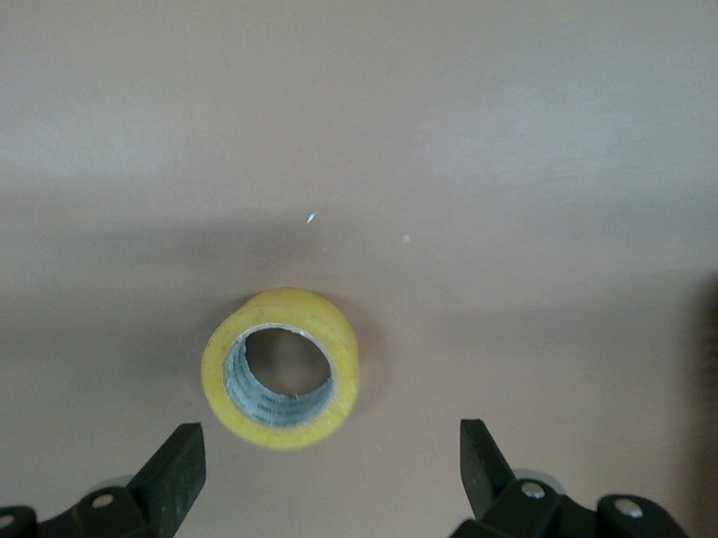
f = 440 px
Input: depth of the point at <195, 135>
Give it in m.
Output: about 0.313 m
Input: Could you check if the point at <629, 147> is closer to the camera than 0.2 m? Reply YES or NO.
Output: NO
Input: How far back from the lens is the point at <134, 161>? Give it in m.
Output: about 0.317 m
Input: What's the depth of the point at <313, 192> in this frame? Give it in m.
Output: about 0.319 m
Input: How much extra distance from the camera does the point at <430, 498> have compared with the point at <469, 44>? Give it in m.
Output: about 0.063 m
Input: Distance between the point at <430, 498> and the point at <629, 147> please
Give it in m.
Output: about 0.315 m
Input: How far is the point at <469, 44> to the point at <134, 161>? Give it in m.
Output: about 0.254 m
